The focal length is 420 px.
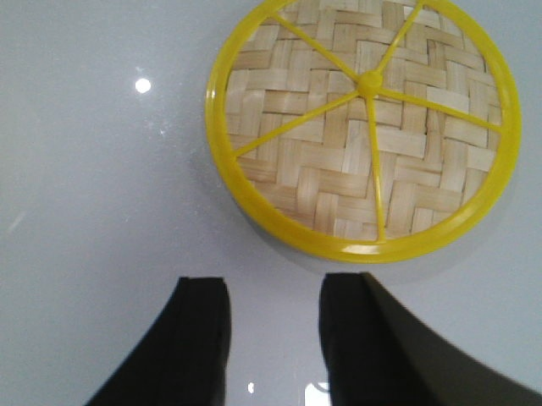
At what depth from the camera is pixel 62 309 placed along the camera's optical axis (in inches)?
10.94

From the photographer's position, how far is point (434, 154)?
0.271m

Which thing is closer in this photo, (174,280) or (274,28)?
(174,280)

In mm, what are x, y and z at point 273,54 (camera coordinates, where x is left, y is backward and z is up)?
(-3, -294, 98)

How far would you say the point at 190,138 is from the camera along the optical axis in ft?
1.010

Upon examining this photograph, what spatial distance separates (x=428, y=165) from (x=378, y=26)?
0.346 ft

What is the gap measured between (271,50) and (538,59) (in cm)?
21.0

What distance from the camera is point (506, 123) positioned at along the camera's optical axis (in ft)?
0.940

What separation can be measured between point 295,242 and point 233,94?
0.112 m

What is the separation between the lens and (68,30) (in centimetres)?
33.1

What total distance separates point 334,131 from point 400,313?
192 millimetres

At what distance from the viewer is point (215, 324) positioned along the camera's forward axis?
0.294ft

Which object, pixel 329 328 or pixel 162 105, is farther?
pixel 162 105

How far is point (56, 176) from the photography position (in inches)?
11.83

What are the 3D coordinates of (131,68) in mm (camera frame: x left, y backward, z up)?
(105, -322, 96)

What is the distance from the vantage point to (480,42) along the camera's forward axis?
30.4 cm

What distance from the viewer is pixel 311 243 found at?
26.9cm

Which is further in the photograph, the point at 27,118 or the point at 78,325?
the point at 27,118

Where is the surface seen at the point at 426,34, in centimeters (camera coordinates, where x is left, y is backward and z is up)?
(-11.2, -29.7, 11.2)

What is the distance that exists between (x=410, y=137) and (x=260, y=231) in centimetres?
11.7

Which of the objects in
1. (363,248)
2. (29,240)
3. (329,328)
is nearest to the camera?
(329,328)

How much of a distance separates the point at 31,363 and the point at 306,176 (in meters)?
0.214

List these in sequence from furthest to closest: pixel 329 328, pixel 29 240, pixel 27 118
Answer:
pixel 27 118
pixel 29 240
pixel 329 328
